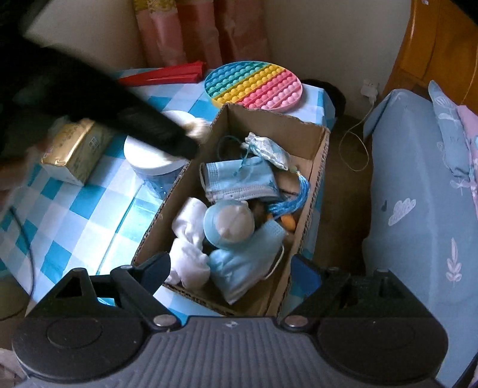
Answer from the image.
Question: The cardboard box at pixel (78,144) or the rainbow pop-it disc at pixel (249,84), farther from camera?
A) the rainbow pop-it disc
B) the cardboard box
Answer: A

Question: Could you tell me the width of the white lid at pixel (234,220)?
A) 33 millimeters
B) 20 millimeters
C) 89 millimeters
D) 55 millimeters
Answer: A

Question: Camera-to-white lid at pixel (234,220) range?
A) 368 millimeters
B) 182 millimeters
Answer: B

